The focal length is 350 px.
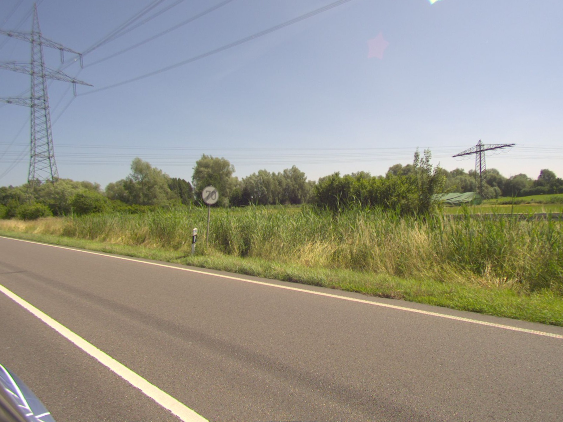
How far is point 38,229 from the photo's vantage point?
31.9m

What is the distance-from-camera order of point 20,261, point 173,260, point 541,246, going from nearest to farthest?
point 541,246 < point 173,260 < point 20,261

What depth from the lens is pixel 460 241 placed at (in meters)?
7.80

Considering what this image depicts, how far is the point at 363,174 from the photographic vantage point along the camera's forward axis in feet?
61.7

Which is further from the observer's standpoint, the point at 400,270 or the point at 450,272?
the point at 400,270

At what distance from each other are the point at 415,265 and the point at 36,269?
33.9 ft

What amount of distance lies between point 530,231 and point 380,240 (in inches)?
139

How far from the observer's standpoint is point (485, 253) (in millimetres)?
7884

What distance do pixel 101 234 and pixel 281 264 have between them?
47.8 feet

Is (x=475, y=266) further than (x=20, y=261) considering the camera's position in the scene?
No

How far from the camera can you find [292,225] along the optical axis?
480 inches

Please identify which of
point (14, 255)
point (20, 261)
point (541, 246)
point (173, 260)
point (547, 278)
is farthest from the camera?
point (14, 255)

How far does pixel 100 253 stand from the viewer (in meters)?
14.6

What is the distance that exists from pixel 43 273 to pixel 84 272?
42.2 inches

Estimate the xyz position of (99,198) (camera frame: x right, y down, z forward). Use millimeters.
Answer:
(-23157, -1598, 45464)

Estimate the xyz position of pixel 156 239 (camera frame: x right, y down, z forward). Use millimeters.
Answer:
(-5889, 1317, 16804)

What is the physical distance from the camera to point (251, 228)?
12.2m

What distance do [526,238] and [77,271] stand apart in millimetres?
11366

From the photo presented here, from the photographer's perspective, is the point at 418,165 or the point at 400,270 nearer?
the point at 400,270

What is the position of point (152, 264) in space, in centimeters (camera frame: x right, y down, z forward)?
(-393, 160, 1083)

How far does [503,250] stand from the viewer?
7398 millimetres

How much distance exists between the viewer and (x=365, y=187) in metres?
18.0

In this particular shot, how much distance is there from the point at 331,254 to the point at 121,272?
5866 mm
